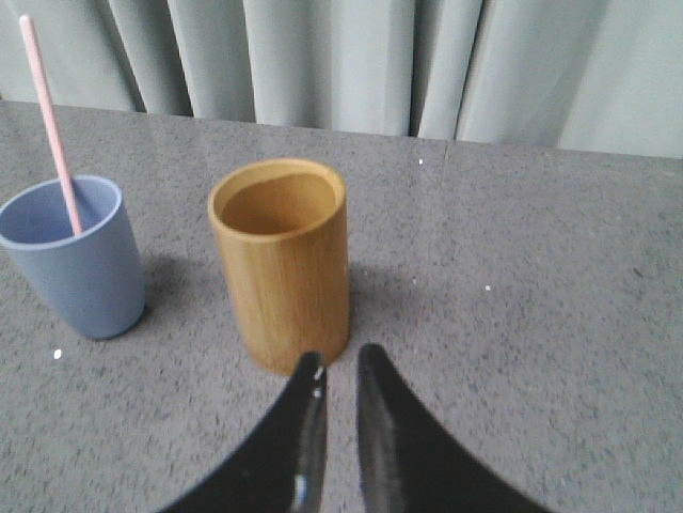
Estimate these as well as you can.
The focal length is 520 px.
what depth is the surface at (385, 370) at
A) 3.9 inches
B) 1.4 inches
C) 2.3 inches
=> A
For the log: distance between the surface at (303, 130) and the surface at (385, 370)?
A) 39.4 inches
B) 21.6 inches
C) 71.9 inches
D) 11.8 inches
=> B
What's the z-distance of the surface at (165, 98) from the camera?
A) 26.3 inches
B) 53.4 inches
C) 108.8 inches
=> A
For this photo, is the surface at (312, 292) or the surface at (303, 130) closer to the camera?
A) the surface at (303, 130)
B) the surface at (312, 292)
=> B
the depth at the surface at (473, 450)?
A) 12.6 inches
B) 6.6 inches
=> A
